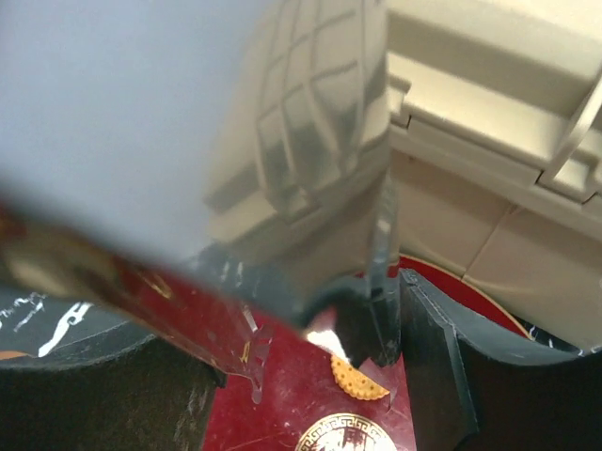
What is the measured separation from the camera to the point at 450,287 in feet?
0.967

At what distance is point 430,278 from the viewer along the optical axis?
30.0 centimetres

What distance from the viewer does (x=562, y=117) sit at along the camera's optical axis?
149mm

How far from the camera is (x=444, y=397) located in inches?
3.30

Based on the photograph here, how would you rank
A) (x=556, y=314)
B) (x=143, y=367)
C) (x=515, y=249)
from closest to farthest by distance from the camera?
(x=143, y=367) → (x=515, y=249) → (x=556, y=314)

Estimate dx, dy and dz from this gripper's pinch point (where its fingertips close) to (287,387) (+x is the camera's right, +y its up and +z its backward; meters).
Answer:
(-0.015, -0.093, -0.133)

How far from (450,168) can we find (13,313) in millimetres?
336

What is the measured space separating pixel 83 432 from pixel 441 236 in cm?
24.2

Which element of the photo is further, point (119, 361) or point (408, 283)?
point (408, 283)

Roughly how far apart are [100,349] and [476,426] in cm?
6.9

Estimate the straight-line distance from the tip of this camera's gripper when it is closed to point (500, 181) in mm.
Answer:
91

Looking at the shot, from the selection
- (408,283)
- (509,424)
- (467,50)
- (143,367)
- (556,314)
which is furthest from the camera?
(556,314)

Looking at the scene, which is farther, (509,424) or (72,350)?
(72,350)

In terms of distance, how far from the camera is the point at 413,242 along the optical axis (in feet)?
0.970

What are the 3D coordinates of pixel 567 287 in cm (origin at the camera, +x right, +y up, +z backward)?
(15.9, -3.7, -22.8)

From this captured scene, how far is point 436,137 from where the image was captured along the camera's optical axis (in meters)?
0.170

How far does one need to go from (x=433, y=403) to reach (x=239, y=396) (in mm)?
215

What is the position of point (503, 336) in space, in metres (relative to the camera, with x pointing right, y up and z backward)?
(0.041, -0.023, -0.080)

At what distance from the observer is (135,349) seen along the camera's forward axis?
7.8cm

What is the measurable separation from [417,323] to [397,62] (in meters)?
0.117

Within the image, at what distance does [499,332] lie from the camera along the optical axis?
0.083m

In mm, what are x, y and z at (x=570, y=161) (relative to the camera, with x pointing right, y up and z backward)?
(104, 25, -148)

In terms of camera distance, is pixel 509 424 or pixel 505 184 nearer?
pixel 509 424

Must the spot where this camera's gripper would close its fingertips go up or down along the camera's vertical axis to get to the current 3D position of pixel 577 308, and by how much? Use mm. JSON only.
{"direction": "down", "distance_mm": 33}

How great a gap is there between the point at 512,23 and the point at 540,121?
38 mm

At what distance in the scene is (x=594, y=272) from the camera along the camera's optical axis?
0.204 metres

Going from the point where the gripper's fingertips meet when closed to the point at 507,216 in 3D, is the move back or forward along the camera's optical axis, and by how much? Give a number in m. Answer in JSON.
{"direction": "forward", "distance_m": 0.062}
